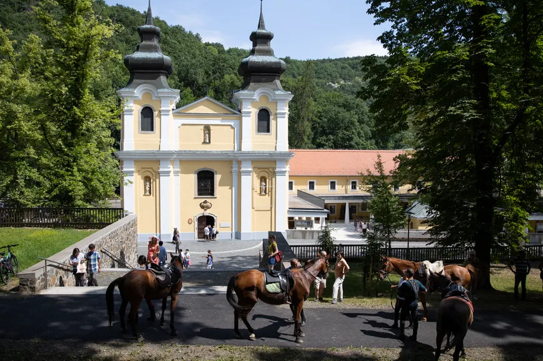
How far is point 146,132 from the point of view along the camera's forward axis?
31932 mm

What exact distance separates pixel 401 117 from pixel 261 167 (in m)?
19.1

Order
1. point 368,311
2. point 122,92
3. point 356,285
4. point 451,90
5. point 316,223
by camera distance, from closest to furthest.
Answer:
point 368,311 → point 451,90 → point 356,285 → point 122,92 → point 316,223

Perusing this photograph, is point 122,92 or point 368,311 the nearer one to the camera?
point 368,311

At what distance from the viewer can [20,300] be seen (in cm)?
991

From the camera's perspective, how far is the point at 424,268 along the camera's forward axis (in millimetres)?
10504

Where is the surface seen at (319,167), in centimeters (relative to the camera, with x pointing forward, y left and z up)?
(4572, -491, 130)

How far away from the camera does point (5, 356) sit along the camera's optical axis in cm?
724

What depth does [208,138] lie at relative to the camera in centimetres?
3265

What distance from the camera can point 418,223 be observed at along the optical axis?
38536mm

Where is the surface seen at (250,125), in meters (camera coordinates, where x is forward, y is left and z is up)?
(32.65, 1.52, 4.01)

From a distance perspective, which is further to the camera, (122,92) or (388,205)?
(122,92)

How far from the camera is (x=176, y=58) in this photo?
7666cm

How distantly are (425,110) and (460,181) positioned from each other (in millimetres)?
2640

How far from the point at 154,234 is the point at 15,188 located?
10.9m

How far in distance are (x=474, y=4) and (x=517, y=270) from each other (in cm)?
710

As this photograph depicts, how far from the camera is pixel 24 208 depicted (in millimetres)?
19059

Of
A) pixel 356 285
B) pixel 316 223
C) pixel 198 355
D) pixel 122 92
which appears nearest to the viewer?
pixel 198 355

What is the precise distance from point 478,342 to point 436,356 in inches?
73.9

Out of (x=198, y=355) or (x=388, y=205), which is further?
(x=388, y=205)

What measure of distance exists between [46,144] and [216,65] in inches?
2240

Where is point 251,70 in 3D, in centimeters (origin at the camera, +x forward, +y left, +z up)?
(3277, 148, 804)

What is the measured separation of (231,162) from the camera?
32732 mm
